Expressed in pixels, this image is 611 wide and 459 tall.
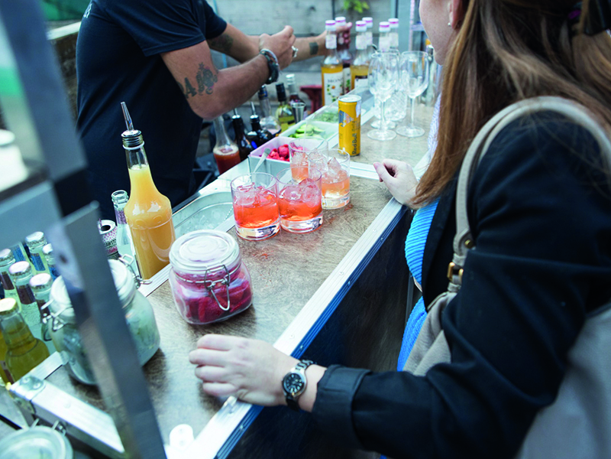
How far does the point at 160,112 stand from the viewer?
1840 millimetres

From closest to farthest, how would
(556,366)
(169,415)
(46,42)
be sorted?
(46,42), (556,366), (169,415)

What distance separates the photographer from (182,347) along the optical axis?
922 millimetres

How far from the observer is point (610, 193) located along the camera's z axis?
0.61 metres

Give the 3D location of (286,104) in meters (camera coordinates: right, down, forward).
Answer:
(-0.10, -0.65, 2.33)

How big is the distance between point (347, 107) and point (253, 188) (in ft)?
1.88

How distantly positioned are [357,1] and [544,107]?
368 cm

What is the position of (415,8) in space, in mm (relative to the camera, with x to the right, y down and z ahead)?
(654, -1310, 2657)

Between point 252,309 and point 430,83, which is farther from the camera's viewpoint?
point 430,83

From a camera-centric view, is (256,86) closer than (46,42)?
No

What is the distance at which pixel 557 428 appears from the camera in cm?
69

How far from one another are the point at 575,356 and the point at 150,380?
28.7 inches

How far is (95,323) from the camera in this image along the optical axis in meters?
0.48

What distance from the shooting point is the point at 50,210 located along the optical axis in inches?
16.1

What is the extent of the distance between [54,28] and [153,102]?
2.89 meters

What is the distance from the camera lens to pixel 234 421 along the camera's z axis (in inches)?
30.5

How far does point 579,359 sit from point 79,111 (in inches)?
76.3

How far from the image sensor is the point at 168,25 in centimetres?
160

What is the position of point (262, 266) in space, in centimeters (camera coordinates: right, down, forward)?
(-11, 10, 115)

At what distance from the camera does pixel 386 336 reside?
1.61 metres

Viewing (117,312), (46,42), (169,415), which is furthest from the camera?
(169,415)

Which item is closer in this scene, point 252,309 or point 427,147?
point 252,309

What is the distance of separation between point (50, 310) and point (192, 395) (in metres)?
0.29
